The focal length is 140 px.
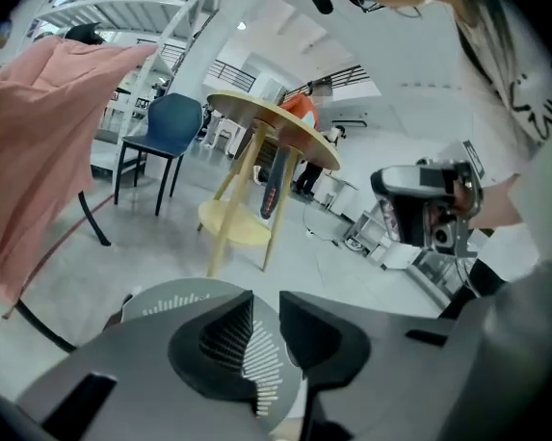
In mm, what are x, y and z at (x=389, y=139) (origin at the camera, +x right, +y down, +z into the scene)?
(2693, -1888, 2665)

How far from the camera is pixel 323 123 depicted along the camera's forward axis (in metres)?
4.356

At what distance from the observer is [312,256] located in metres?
1.467

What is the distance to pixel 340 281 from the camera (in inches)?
49.94

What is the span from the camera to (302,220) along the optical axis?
7.551 ft

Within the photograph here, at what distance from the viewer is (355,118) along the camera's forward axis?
322.2 cm

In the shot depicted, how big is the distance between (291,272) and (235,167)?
823 millimetres

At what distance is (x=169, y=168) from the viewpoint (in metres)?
0.707

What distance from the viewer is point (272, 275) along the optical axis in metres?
0.921

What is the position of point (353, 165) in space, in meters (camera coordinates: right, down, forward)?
(2.021, -1.434, 3.425)

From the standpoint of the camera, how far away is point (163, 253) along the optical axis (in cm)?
60.4

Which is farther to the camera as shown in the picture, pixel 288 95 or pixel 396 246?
pixel 288 95

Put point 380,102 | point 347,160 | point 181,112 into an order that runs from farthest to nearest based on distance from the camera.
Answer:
point 347,160 > point 380,102 > point 181,112

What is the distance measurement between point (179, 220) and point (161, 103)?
90.5 centimetres

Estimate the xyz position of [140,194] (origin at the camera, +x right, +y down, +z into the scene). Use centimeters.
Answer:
(-105.2, -20.5, 85.2)

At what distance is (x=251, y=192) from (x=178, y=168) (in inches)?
42.24

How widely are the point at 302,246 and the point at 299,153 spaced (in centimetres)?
115.1

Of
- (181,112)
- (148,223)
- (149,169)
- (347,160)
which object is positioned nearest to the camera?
(148,223)

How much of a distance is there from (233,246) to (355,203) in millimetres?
3167

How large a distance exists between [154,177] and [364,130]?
464.5 centimetres

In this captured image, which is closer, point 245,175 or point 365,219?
point 245,175

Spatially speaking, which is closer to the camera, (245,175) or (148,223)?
(245,175)

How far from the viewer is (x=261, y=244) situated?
608 mm
